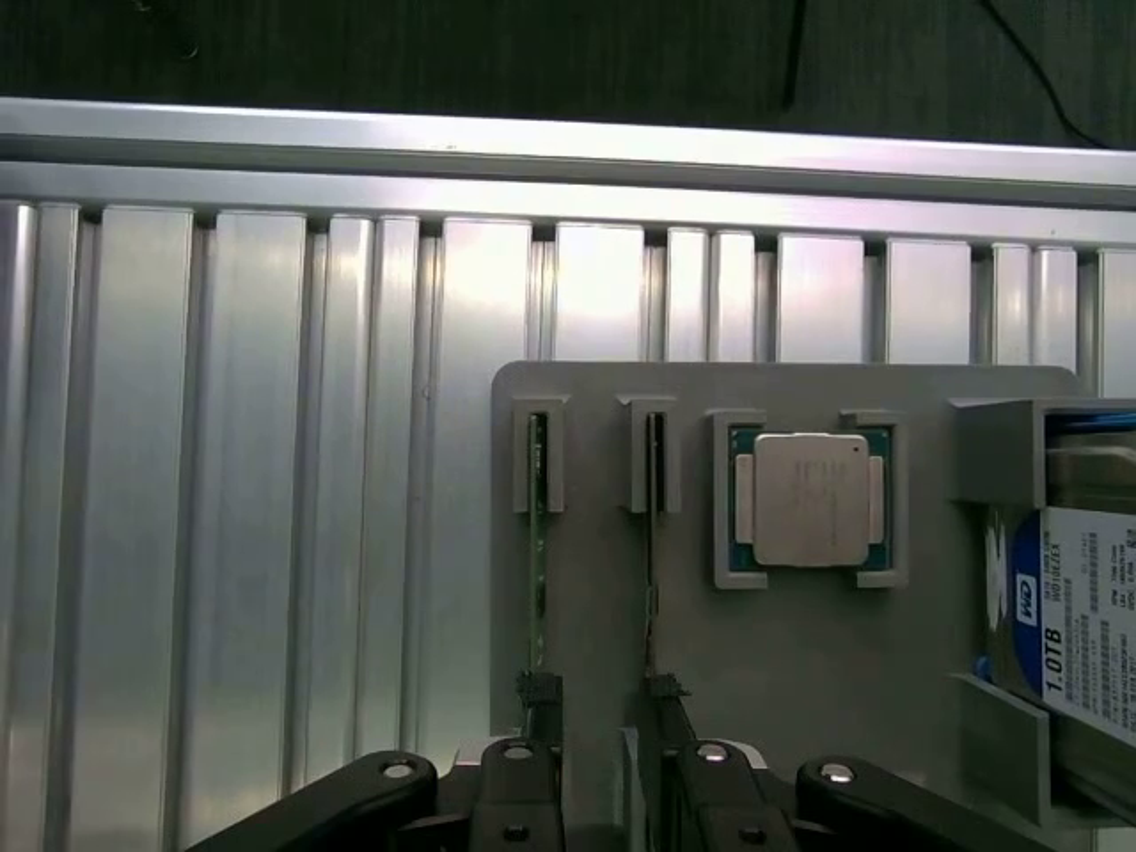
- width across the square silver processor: 4 cm
